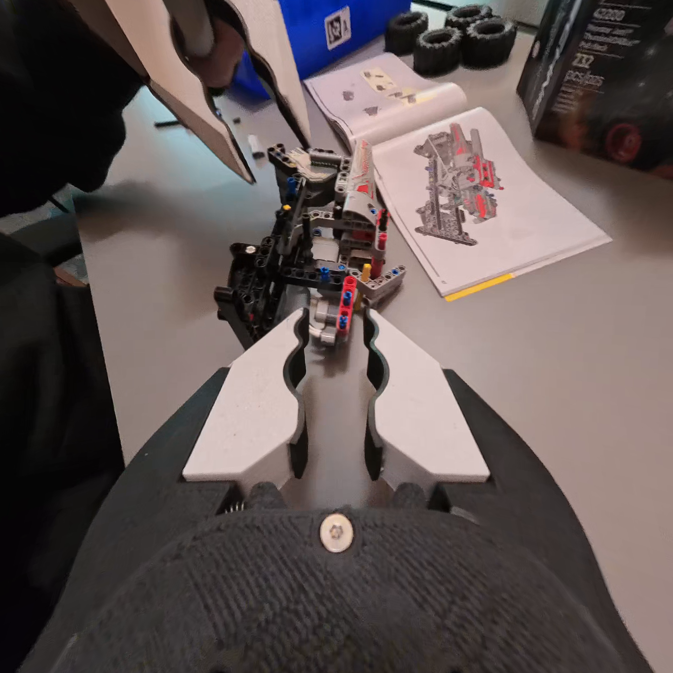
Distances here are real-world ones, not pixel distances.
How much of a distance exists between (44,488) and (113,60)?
1.147ft

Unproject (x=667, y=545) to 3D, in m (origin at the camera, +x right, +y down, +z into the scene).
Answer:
(0.147, 0.093, 0.126)

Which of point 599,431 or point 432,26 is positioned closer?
point 599,431

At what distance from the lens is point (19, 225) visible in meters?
1.101

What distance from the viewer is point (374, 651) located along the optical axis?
0.125ft

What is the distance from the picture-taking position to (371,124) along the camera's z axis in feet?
0.939

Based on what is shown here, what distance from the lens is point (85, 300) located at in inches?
10.75

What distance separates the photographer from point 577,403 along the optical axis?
158 millimetres

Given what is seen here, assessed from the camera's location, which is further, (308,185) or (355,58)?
(355,58)

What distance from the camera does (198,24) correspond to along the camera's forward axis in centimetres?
17.2

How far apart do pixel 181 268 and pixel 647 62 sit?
0.374 m

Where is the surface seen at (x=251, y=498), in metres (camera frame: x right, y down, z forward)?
(-0.017, 0.033, 0.058)

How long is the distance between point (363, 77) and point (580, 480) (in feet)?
1.538

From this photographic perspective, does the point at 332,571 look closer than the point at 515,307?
Yes

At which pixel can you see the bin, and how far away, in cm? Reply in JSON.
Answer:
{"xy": [327, 29], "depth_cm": 36.7}

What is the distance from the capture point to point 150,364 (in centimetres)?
21.7

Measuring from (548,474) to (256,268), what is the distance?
0.145m

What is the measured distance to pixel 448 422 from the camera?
0.245ft
